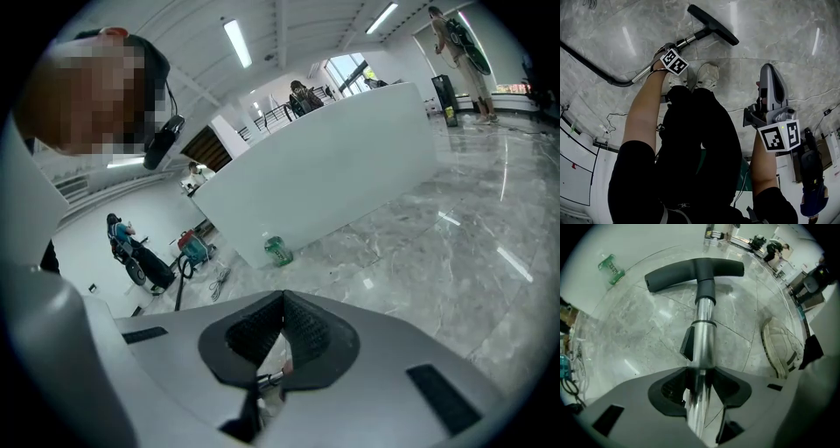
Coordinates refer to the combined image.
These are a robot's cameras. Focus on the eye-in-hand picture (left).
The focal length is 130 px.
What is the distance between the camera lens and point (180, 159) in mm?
3599

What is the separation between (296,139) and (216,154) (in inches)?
193.30

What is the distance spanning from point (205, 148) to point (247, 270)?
184.90 inches

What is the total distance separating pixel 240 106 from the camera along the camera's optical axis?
2.649m

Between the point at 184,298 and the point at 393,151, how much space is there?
6.631 ft

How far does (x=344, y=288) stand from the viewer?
1.356 ft

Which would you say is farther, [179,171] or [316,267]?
[179,171]

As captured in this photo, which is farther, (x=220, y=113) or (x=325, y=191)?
(x=220, y=113)

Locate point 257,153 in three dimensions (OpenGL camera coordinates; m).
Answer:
(-0.115, 0.306, -0.521)

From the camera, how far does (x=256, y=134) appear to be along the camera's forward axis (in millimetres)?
3013

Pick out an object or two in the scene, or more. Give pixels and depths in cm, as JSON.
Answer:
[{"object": "white counter", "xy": [333, 166], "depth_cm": 54.2}]

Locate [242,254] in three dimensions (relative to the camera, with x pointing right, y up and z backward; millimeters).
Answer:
(-243, -173, -744)

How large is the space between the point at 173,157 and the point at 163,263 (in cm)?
328.2

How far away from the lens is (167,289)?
64.88 inches

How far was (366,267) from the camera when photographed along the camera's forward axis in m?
0.426

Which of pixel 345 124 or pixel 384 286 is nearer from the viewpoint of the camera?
pixel 384 286

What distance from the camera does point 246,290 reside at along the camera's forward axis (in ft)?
2.249

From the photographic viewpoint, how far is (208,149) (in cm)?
379.7
